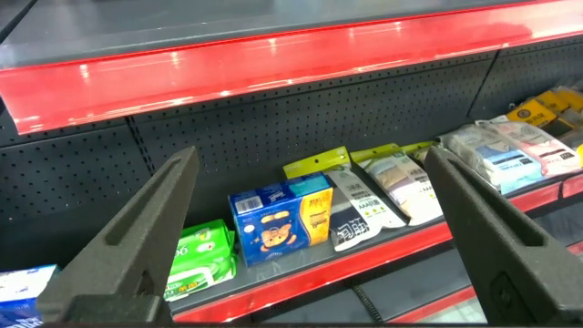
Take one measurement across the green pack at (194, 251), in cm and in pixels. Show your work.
True span ~ 10.1 cm
Opposite edges: (187, 228), (206, 287)
Span in the image = sqrt((206 - 187)**2 + (287 - 228)**2) = 62 px
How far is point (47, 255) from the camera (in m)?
0.606
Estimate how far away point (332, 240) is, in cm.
56.3
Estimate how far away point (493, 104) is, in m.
0.836
